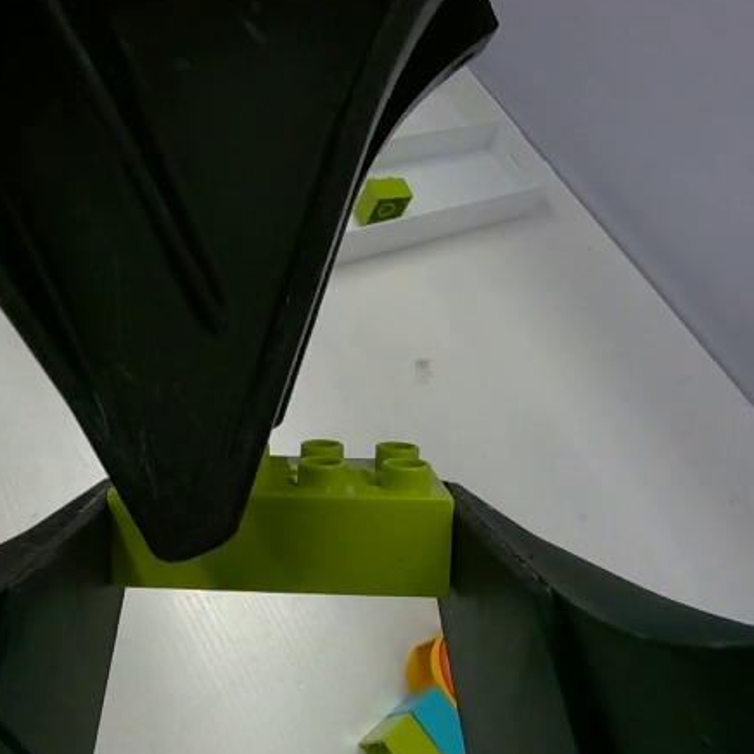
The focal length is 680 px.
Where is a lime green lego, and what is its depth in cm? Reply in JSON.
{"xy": [331, 524], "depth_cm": 12.3}
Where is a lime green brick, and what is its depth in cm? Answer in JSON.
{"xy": [400, 749], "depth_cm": 30.7}
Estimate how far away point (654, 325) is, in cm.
55.1
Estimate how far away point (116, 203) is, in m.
0.081
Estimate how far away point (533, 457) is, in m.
0.450
